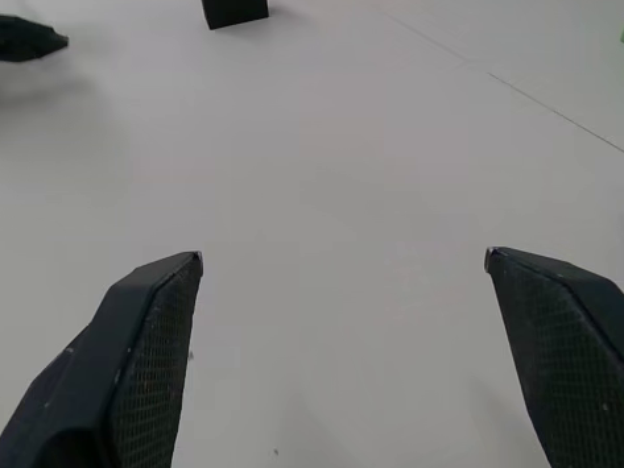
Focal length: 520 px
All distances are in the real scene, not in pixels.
the spot at pixel (618, 380) to the spot at pixel (243, 8) dist:
0.35 metres
additional distance the spot at pixel (243, 8) beyond the spot at pixel (313, 466):
0.21 metres
the spot at pixel (312, 463) z distance from camera:
0.14 metres
sensor-to-spot at pixel (525, 116) distance:
0.27 metres
shallower of the spot at pixel (594, 327) and the spot at pixel (604, 161):
the spot at pixel (594, 327)
the spot at pixel (618, 380) z-depth:
0.06 metres
dist the spot at pixel (312, 463) to the spot at pixel (594, 327):
0.10 metres
